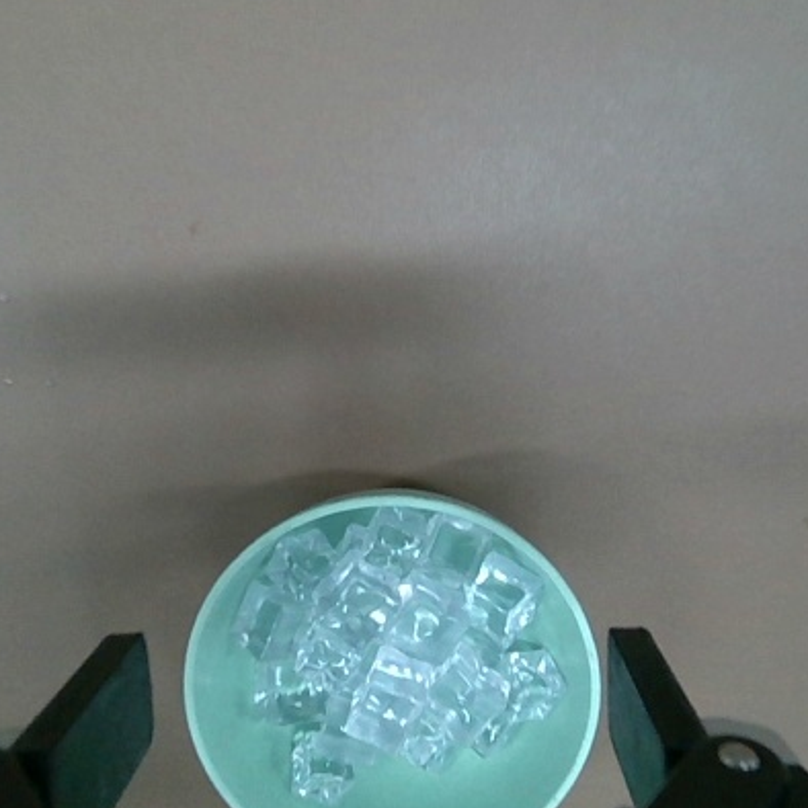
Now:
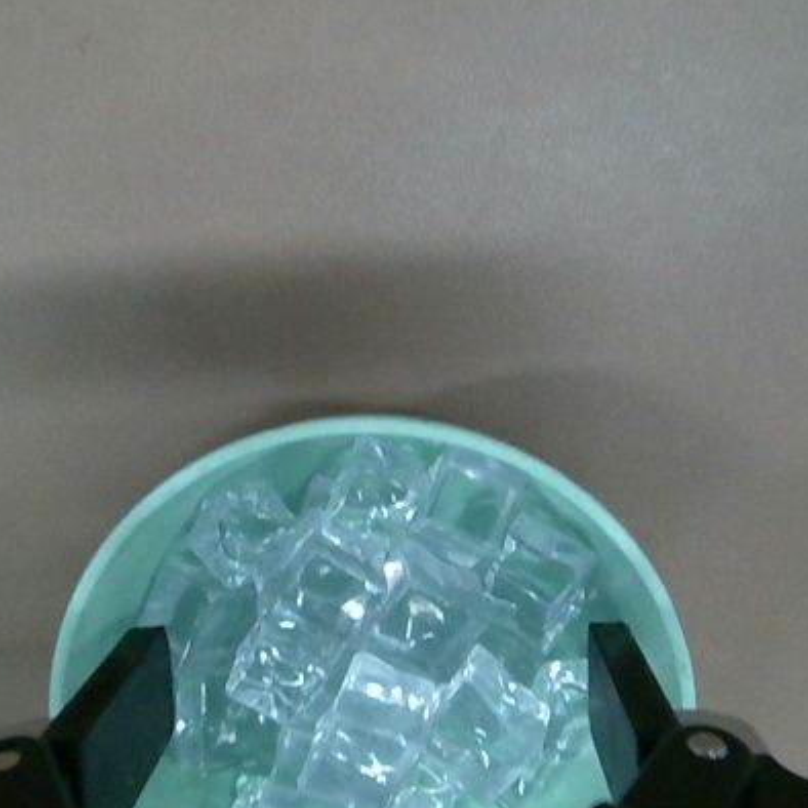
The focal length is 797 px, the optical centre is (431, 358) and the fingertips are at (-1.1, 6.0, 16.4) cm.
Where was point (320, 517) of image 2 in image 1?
[357, 555]
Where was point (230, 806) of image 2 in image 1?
[291, 753]
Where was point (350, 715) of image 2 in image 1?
[376, 687]
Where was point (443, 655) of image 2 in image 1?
[438, 647]
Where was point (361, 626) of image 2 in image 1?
[384, 628]
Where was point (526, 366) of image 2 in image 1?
[496, 447]
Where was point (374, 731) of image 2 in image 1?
[392, 697]
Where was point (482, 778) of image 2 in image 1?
[464, 730]
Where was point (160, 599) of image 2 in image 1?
[247, 610]
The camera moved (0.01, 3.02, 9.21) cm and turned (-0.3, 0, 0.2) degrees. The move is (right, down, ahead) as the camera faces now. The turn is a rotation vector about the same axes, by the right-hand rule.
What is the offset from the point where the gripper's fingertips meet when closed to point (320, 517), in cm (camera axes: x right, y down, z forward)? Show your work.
In image 1: (357, 555)
Lens distortion: small
Corrected for the turn = (357, 555) rotated by (0.3, 0, -0.2) degrees = (358, 551)
Shift in x = 358 - 320 = 38 px
Pixels from centre = 358 - 431 = -73 px
Depth = (focal length · move right - pixels from centre · move ahead) / shift = (797 · 0.01 - (-73) · 9.21) / 38 = (7.97 - (-672.33)) / 38 = 680.3 / 38 = 17.9 cm
Right of the camera = (x - centre x) · depth / focal length = (320 - 431) · 17.9 / 797 = -2.5 cm
Down from the camera = (y - centre y) · depth / focal length = (517 - 358) · 17.9 / 797 = 3.6 cm
Offset = (right, down, depth) - fingertips = (-2.5, 3.6, 17.9) - (-1.1, 6.0, 16.4) = (-1.4, -2.4, 1.5) cm
If I closed now, would that point be between the fingertips? no
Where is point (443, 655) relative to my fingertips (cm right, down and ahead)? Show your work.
In image 1: (438, 647)
Lens distortion: small, but there's too little parallax to triangulate reliably
Depth ≈ 19.2 cm
Right of the camera = (x - centre x) · depth / focal length = (443 - 431) · 19.2 / 797 = 0.3 cm
Down from the camera = (y - centre y) · depth / focal length = (655 - 358) · 19.2 / 797 = 7.2 cm
Offset = (right, down, depth) - fingertips = (0.3, 7.2, 19.2) - (-1.1, 6.0, 16.4) = (1.4, 1.2, 2.8) cm
If I closed now, would that point be between the fingertips? no
